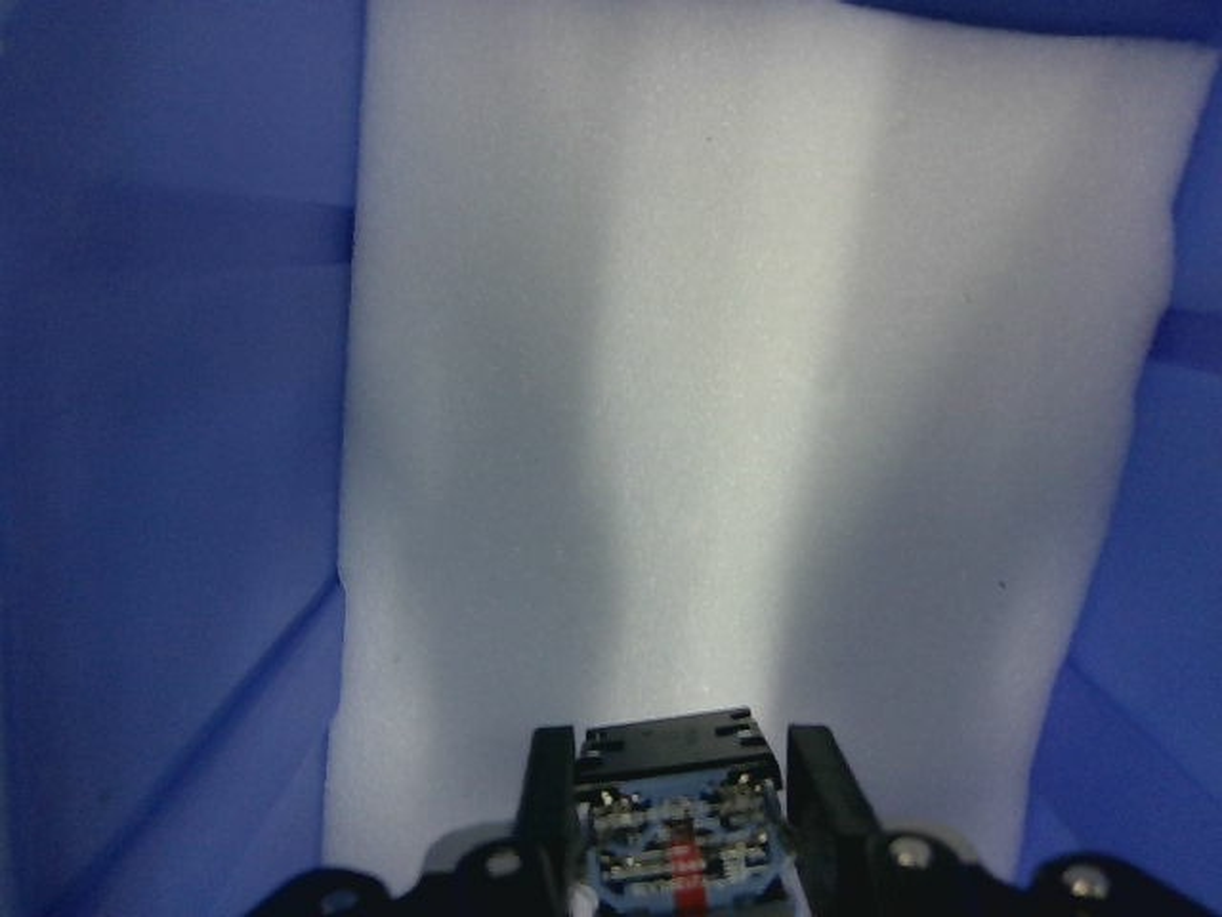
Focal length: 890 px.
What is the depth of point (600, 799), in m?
0.15
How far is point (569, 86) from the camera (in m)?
0.18
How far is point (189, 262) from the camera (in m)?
0.12
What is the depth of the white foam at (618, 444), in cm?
20.0
